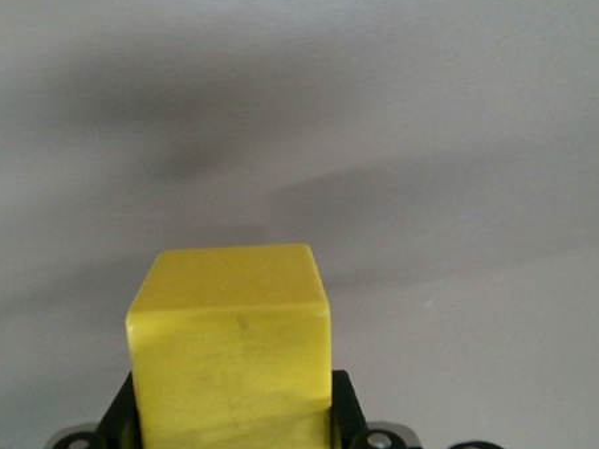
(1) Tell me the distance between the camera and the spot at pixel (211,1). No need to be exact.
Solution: Depth: 0.18 m.
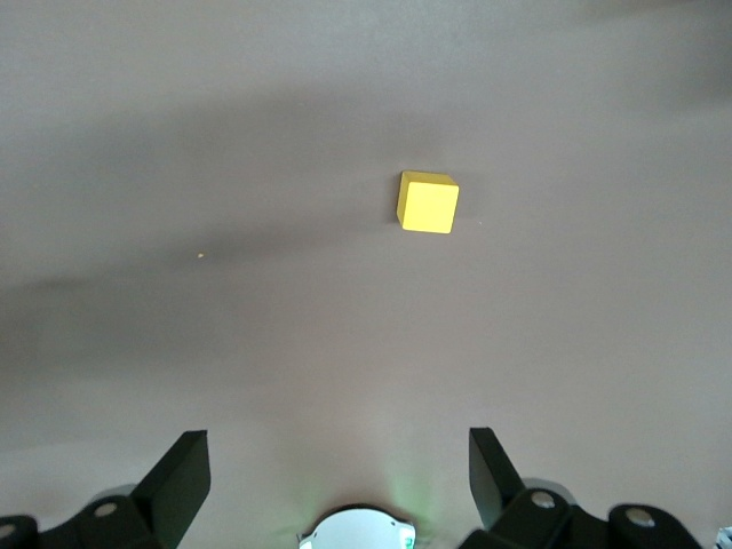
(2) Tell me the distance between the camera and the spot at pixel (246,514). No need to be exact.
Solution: Depth: 0.69 m.
